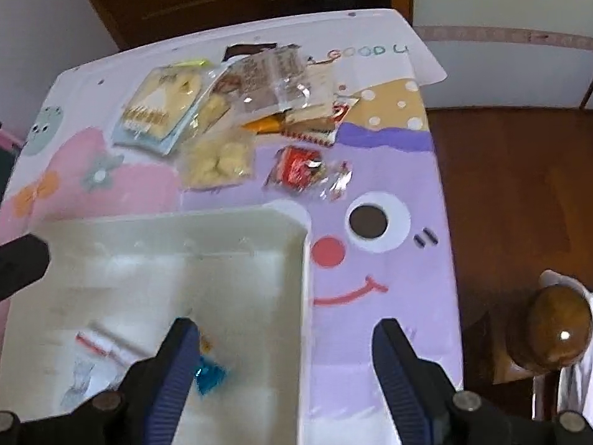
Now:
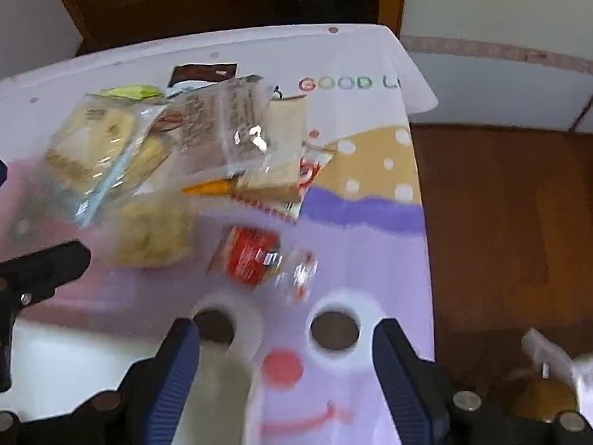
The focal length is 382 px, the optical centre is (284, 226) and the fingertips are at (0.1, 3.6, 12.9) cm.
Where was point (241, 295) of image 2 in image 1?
[292, 197]
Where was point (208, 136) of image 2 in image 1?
[263, 83]
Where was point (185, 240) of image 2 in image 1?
[247, 162]
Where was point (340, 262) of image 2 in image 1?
[369, 173]
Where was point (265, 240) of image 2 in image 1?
[310, 153]
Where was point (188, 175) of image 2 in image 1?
[249, 113]
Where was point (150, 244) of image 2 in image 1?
[219, 167]
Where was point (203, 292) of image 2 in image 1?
[262, 199]
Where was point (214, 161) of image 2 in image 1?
[269, 101]
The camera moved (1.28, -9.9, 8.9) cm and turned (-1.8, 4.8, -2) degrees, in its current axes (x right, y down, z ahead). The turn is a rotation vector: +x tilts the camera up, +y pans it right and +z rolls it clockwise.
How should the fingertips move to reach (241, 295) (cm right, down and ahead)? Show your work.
Match in image 1: (292, 197)
Lens distortion: small
Without the rotation = (292, 197) rotated by (1.8, -4.8, 2) degrees = (261, 185)
Shift in y = 185 - 295 = -110 px
Pixels from centre = 185 - 226 = -41 px
Depth = (focal length * move down - pixels from centre * move ahead) / shift = (382 * (-9.9) - (-41) * 8.9) / (-110) = (-3781.8 - (-364.9)) / (-110) = -3416.9 / (-110) = 31.1 cm
Right of the camera = (x - centre x) * depth / focal length = (241 - 284) * 31.1 / 382 = -3.5 cm
Down from the camera = (y - centre y) * depth / focal length = (295 - 226) * 31.1 / 382 = 5.6 cm
From the fingertips = (right, down, depth) - fingertips = (-3.5, 5.6, 31.1) - (0.1, 3.6, 12.9) = (-3.6, 2.0, 18.2) cm
Between the fingers? no
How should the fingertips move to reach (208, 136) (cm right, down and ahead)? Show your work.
Match in image 1: (263, 83)
Lens distortion: too large to triangulate
Estimated depth ~ 30.7 cm
Right of the camera ~ -6.4 cm
Down from the camera ~ -7.5 cm
From the fingertips = (right, down, depth) - fingertips = (-6.4, -7.5, 30.7) - (0.1, 3.6, 12.9) = (-6.5, -11.1, 17.8) cm
Between the fingers? no
